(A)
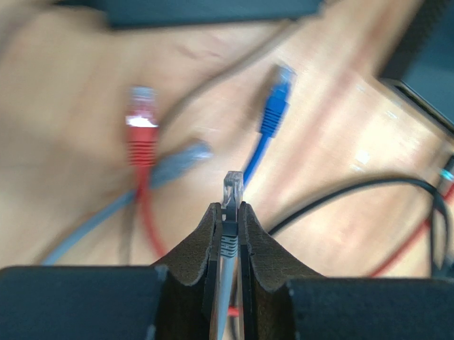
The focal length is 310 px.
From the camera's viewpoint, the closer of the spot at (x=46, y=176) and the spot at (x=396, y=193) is the spot at (x=46, y=176).
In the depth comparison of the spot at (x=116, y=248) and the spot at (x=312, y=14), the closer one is the spot at (x=312, y=14).
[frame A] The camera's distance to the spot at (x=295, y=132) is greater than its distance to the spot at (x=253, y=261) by 135 millimetres.
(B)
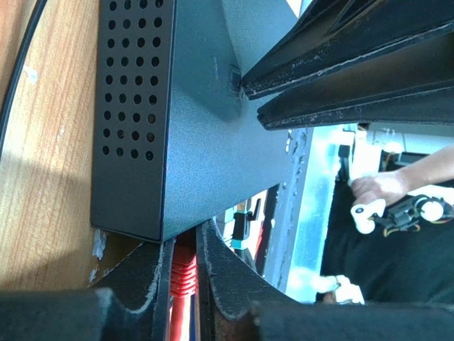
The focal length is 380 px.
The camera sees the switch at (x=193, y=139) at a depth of 113 millimetres.
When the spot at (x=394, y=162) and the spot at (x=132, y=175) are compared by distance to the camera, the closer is the spot at (x=132, y=175).
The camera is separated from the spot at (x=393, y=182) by 1040 millimetres.
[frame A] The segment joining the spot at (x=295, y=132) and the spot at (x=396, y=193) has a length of 131 millimetres.
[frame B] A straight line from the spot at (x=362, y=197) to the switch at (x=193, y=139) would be 973 millimetres long.
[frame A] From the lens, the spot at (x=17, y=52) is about 145 millimetres away.
